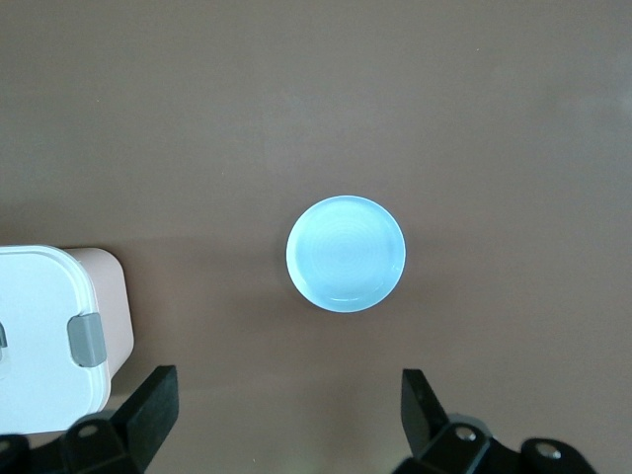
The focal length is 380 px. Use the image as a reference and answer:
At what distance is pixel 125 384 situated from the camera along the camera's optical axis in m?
0.638

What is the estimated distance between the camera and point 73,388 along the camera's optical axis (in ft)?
1.547

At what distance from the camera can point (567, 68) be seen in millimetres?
578

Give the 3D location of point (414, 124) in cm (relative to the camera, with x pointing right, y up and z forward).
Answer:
(14.7, 17.5, 58.6)

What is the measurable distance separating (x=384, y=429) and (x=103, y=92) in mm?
710

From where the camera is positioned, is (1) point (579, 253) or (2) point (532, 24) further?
(1) point (579, 253)

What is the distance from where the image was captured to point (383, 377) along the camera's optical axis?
0.644m

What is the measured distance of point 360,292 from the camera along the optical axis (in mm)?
613

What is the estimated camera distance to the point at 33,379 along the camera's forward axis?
46.7 cm

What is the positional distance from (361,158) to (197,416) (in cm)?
51.1

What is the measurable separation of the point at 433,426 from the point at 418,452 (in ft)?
0.073

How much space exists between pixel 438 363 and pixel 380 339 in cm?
10.9

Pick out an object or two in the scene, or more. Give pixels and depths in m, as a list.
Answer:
- blue plate (346, 253): 0.605 m

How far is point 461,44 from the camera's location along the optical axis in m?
0.571

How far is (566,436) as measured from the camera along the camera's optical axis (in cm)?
66.6

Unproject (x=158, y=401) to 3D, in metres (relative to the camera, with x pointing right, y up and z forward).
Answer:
(-0.055, -0.057, 0.132)

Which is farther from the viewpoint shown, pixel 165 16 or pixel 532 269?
pixel 532 269
